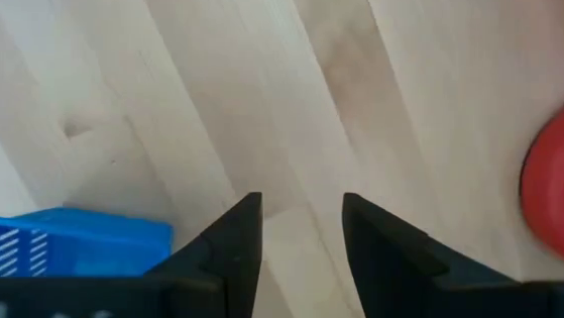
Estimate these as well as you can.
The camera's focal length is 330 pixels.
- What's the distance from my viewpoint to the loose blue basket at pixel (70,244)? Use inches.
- ~9.4 inches
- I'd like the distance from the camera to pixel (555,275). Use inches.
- ~10.7 inches
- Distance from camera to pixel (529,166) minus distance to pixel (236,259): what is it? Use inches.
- ~7.2 inches
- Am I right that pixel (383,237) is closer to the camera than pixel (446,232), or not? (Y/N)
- Y
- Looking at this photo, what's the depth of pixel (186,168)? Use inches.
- ~9.2 inches
